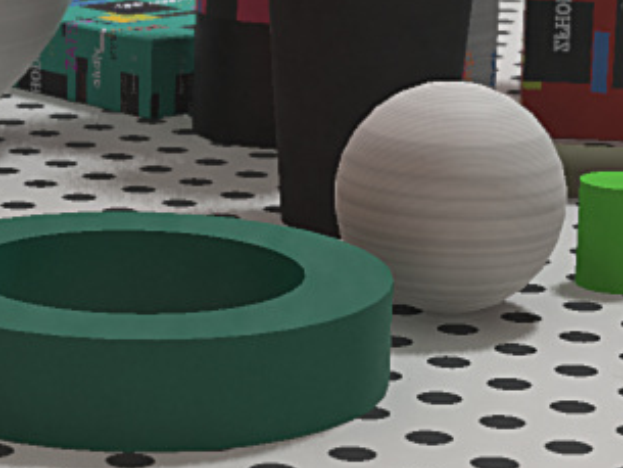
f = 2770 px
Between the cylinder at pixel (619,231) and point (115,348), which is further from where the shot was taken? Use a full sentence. Out of point (115,348) and the cylinder at pixel (619,231), the one further from the camera is the cylinder at pixel (619,231).
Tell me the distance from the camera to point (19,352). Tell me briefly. The camera is separated from point (19,352) by 0.567 m.
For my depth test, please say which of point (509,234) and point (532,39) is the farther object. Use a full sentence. Measured from the camera, the farther of point (509,234) and point (532,39) is point (532,39).
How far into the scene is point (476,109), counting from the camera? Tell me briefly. In camera coordinates, point (476,109) has a depth of 0.662 m.
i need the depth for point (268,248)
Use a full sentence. From the viewpoint of this photo, point (268,248) is 0.642 m away.
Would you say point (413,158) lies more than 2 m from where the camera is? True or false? False
